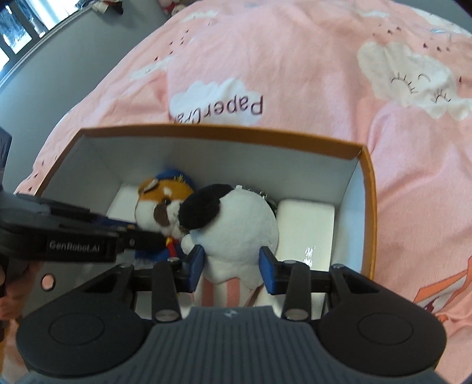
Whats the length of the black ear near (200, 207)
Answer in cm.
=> around 4.0 centimetres
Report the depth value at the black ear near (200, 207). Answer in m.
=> around 0.139 metres
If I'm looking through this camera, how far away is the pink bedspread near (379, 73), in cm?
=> around 23.2 centimetres
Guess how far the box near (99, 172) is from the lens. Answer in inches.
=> around 10.1 inches
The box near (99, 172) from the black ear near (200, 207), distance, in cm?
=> around 20.1 centimetres
